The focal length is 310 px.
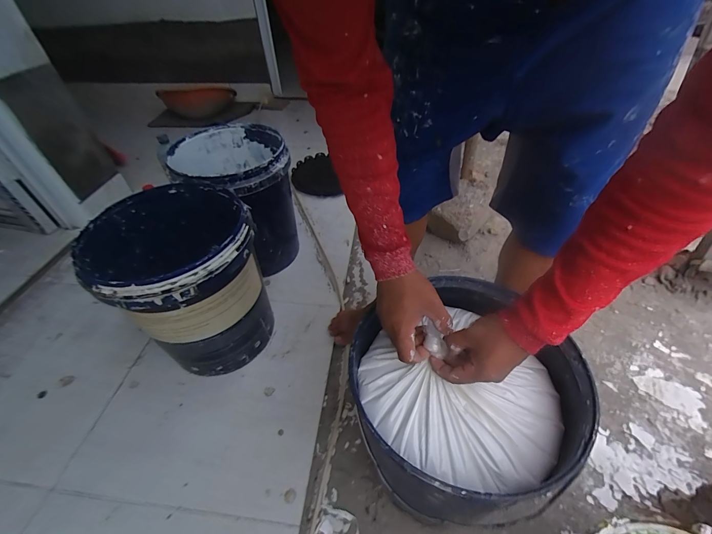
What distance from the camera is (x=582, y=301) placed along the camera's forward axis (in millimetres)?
307

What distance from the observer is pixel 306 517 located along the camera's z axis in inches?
22.74

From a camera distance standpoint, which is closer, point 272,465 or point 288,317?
point 272,465

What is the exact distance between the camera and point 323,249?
3.465 ft

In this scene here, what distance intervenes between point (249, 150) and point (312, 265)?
0.409 m

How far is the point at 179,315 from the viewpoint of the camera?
1.863 ft

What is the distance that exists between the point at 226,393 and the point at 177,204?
0.451 m

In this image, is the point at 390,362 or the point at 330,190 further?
the point at 330,190

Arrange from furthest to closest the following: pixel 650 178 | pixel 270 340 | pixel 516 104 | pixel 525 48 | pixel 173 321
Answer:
pixel 270 340
pixel 173 321
pixel 516 104
pixel 525 48
pixel 650 178

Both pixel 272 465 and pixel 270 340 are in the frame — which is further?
pixel 270 340

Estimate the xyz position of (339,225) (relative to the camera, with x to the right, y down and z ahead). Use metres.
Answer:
(-0.060, -0.153, 1.147)

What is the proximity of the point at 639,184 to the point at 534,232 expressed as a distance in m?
0.300

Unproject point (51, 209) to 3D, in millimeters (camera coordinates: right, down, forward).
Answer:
(-1073, -203, 1099)

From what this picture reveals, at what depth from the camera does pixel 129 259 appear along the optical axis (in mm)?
666

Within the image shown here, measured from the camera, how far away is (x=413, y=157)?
1.788ft

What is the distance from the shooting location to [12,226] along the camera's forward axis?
1.148 m

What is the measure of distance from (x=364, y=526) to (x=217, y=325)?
46.6 centimetres

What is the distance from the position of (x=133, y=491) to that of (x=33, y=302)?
0.686 meters

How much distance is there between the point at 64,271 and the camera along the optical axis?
101.9 cm

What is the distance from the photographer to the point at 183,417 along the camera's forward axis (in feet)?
2.262

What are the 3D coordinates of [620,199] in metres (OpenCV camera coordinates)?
(0.239, -0.061, 0.282)

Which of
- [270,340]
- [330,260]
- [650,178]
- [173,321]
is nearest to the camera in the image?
[650,178]

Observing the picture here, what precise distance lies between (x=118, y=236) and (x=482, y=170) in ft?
4.495
